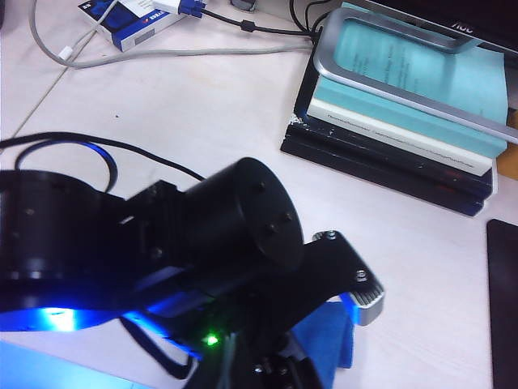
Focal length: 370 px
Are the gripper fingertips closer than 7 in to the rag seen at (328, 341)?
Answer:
nope
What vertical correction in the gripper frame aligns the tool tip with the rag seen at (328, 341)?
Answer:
9.2 in down
